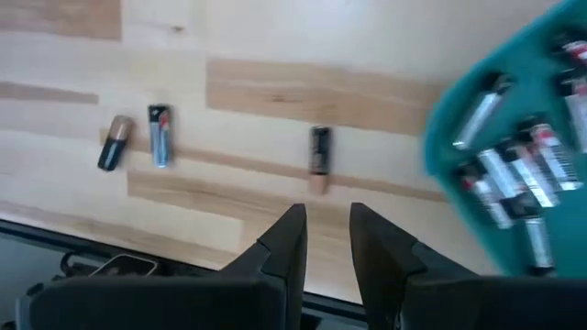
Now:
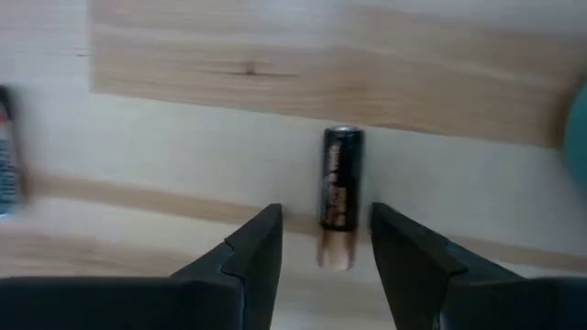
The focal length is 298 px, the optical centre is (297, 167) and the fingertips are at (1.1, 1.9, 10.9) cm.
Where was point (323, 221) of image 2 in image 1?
[311, 171]
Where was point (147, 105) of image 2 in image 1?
[231, 115]
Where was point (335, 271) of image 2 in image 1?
[317, 196]
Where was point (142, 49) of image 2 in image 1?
[230, 89]
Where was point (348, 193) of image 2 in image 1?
[322, 156]
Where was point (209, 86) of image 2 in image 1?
[262, 106]
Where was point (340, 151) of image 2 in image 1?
[319, 137]
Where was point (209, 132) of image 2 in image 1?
[260, 128]
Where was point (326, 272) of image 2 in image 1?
[313, 197]
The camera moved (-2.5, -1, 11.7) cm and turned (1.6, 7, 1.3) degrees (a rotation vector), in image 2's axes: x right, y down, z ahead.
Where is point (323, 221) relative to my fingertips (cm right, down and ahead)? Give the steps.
In image 1: (311, 171)
Lens distortion: small
With the camera's turn undone = (311, 171) rotated by (-1.6, -7, -1.3) degrees = (275, 179)
Shift in x = 275 - 323 = -48 px
Pixels from centre = 275 - 297 = -22 px
Depth = (focal length × move right - pixels from centre × move ahead) / shift = (298 × (-2.5) - (-22) × 11.7) / (-48) = (-745 - (-257.4)) / (-48) = -487.6 / (-48) = 10.2 cm
Right of the camera = (x - centre x) × depth / focal length = (323 - 297) × 10.2 / 298 = 0.9 cm
Down from the camera = (y - centre y) × depth / focal length = (221 - 167) × 10.2 / 298 = 1.8 cm
Offset = (right, down, depth) - fingertips = (0.9, 1.8, 10.2) - (1.1, 1.9, 10.9) = (-0.2, -0.1, -0.7) cm
Between the fingers? yes
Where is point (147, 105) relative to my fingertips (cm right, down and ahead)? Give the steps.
In image 1: (231, 115)
Lens distortion: small
With the camera's turn undone = (231, 115) rotated by (-1.6, -7, -1.3) degrees = (191, 124)
Shift in x = 191 - 147 = 44 px
Pixels from centre = 191 - 297 = -106 px
Depth = (focal length × move right - pixels from centre × move ahead) / shift = (298 × (-2.5) - (-106) × 11.7) / 44 = (-745 - (-1240.2)) / 44 = 495.2 / 44 = 11.3 cm
Right of the camera = (x - centre x) × depth / focal length = (147 - 297) × 11.3 / 298 = -5.7 cm
Down from the camera = (y - centre y) × depth / focal length = (105 - 167) × 11.3 / 298 = -2.4 cm
Offset = (right, down, depth) - fingertips = (-5.7, -2.4, 11.3) - (1.1, 1.9, 10.9) = (-6.8, -4.3, 0.4) cm
Between the fingers? no
